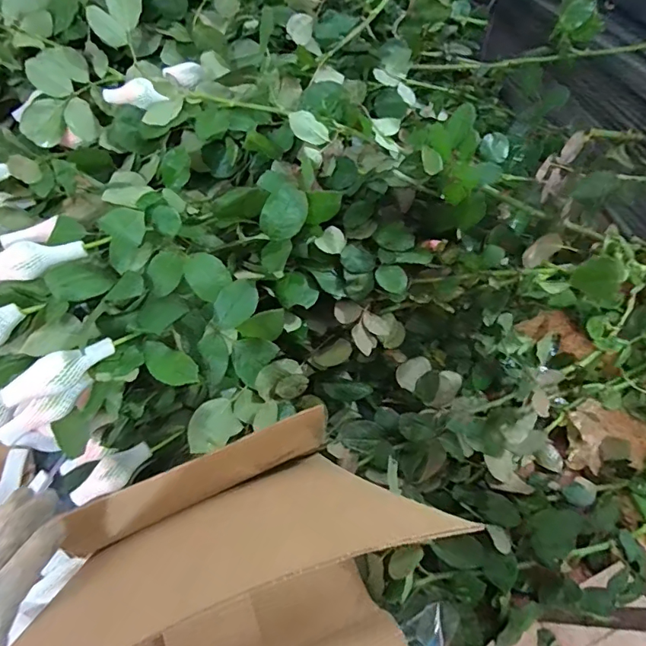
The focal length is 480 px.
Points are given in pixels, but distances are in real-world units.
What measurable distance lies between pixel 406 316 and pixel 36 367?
1.347 feet

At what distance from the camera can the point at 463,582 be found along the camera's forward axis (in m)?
0.500

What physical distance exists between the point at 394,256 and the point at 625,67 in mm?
448

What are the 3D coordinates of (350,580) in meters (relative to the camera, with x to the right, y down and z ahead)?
(0.026, 0.247, 0.480)

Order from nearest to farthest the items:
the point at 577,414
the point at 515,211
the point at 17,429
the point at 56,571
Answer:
the point at 17,429 < the point at 56,571 < the point at 515,211 < the point at 577,414

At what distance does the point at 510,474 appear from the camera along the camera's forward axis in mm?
552

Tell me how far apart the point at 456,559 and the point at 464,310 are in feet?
1.056

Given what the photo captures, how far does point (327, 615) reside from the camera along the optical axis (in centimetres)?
46.0

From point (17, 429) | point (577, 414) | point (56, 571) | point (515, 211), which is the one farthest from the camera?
point (577, 414)

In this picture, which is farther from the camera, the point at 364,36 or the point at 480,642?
the point at 364,36

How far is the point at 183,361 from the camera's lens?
0.421 metres

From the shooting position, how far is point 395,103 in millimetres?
617

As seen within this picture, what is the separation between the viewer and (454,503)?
541mm

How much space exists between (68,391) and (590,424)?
0.627 meters

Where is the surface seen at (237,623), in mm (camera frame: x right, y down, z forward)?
(-78, 270, 447)

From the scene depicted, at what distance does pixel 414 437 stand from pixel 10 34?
2.185 feet

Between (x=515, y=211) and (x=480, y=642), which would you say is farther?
(x=515, y=211)

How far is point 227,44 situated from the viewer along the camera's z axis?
568mm

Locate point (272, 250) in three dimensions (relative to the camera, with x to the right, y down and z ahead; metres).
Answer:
(-0.050, -0.072, 0.464)

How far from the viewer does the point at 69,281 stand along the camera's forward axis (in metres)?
0.409

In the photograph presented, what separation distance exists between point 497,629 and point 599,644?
1095 mm

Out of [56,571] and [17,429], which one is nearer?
[17,429]

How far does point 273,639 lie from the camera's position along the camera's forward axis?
44.8 cm
